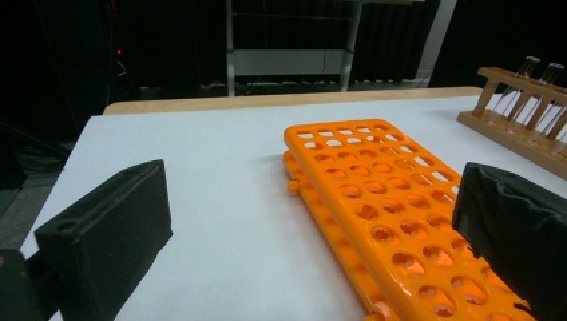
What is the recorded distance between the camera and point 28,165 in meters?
1.277

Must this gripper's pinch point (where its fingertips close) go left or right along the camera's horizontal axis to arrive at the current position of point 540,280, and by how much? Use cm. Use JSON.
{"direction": "right", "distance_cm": 4.5}

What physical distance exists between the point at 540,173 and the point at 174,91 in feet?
5.930

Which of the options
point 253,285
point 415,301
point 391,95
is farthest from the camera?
point 391,95

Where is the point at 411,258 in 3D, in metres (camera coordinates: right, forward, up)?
(0.076, 0.172, -0.058)

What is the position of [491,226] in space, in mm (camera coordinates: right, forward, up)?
(53, 73, -17)

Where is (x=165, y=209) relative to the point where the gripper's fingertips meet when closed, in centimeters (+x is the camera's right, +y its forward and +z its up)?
(-4.3, -3.1, -0.6)

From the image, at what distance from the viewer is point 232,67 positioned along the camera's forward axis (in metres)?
1.686

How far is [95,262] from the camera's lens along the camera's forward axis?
57mm

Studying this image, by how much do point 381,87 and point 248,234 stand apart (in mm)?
2504

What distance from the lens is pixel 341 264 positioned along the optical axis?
8.03 inches

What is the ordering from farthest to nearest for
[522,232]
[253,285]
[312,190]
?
[312,190]
[253,285]
[522,232]

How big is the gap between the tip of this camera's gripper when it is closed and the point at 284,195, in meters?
0.170

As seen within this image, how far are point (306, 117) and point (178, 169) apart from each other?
0.685 ft

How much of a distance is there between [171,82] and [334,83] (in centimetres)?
128.3

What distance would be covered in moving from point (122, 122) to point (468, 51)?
150.1 cm

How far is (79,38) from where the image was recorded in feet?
3.677

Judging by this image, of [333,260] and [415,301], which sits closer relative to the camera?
[415,301]

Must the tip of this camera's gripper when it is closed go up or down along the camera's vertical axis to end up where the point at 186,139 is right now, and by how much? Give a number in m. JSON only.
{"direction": "up", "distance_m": 0.034}

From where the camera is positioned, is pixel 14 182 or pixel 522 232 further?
pixel 14 182

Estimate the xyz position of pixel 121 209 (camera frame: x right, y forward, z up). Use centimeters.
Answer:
(-3.6, 6.5, -1.1)

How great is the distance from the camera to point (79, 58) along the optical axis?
115.2 centimetres

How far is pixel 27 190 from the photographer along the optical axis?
3.770ft

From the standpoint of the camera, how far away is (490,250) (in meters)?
0.074

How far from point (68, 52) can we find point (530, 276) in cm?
145.8

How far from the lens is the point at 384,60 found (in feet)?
8.099
